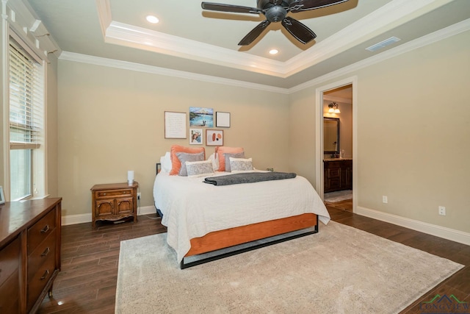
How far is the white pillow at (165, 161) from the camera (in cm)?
373.0
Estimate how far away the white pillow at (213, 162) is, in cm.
405.9
